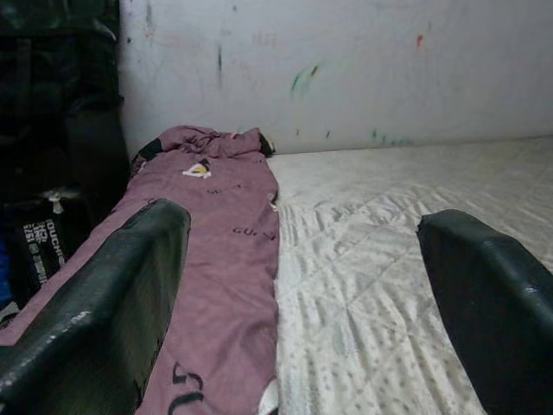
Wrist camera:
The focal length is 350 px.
How far away does the spot at pixel <295, 194> sit from the point where this was shot?
Approx. 96 cm

Give me the direct distance from the spot at pixel <370, 186> to the spot at pixel <52, 206>.
Approx. 94 cm

Which is the more faraway one, the spot at pixel <443, 291> or the spot at pixel <31, 108>?
The spot at pixel <31, 108>

Depth estimate for the spot at pixel <370, 186>, please.
Approx. 98 cm

What is the depth value of the spot at pixel <403, 244>?
Approx. 69 cm

